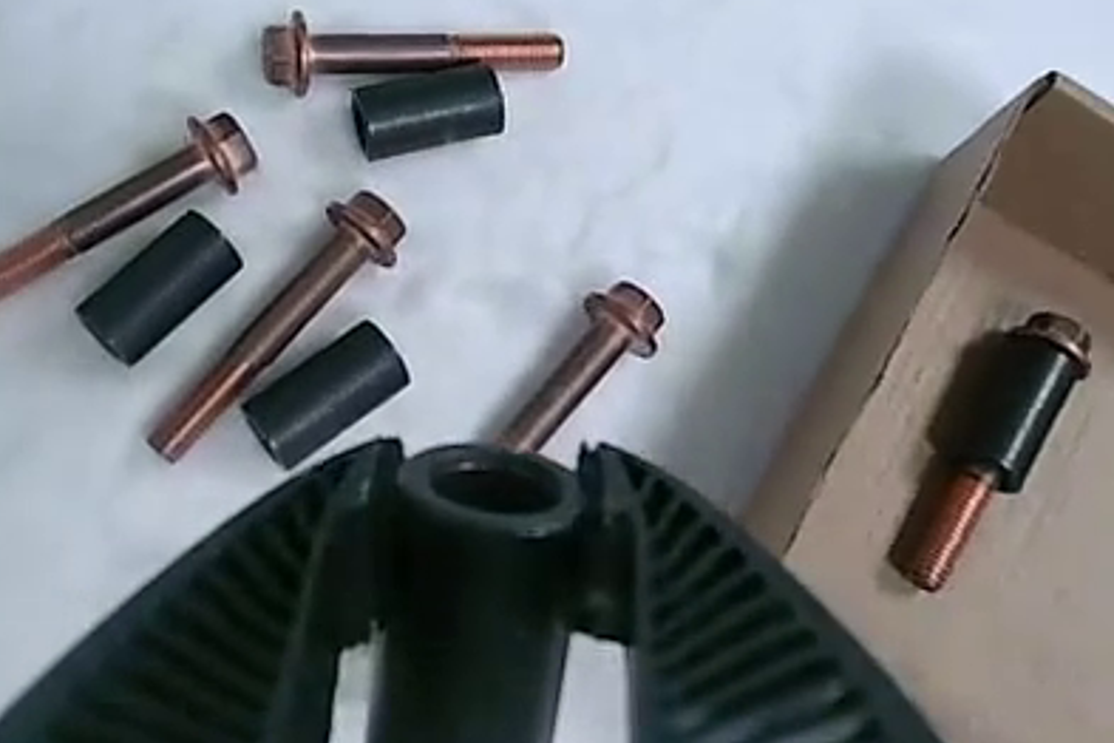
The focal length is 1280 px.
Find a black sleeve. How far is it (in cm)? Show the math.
Pixel: (469, 699)
Opposite edges: (383, 638), (561, 672)
Size in the image = sqrt((561 - 383)**2 + (672 - 638)**2) = 181 px
Real size ~ 1.8 cm
Distance = focal length * real size / size in the image = 1280 * 1.8 / 181 = 12.7 cm
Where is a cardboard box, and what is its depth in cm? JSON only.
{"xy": [880, 353], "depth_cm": 27.2}
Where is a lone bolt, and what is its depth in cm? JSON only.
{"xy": [585, 364], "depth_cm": 29.4}
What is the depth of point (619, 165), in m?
0.33
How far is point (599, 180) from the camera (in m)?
0.32
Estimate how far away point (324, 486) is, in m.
0.12
